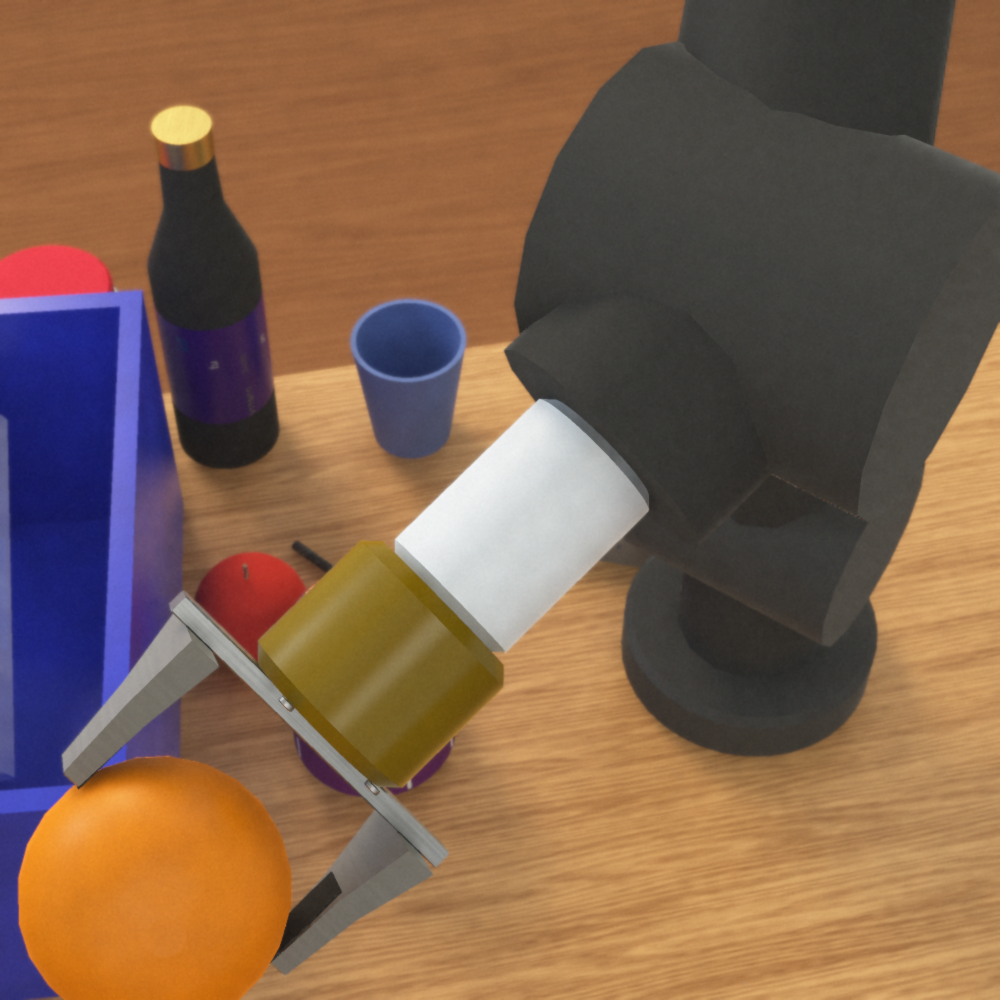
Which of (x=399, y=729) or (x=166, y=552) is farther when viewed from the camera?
(x=166, y=552)

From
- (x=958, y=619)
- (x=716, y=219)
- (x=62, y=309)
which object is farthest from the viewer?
(x=958, y=619)

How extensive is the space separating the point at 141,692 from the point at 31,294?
0.546 m

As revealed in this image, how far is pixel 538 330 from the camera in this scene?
0.517 meters

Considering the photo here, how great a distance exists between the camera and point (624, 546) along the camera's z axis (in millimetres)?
1041

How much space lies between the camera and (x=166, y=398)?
44.62 inches

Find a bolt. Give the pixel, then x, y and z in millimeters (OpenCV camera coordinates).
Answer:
(312,556), at (-105, 32, 1048)

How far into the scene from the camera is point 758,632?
3.060 feet

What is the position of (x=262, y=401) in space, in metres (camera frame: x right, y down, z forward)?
(-0.136, -0.057, 1.072)

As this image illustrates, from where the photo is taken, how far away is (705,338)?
0.498m

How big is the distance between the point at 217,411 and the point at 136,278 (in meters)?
1.409

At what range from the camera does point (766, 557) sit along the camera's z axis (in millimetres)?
868

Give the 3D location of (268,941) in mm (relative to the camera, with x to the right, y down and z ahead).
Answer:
(-62, 119, 502)

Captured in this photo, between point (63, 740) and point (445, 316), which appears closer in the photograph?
point (63, 740)

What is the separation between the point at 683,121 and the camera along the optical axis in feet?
1.658

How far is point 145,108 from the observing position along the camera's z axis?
2.632m

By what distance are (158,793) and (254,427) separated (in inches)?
23.63

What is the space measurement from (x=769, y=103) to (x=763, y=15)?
1.09 inches
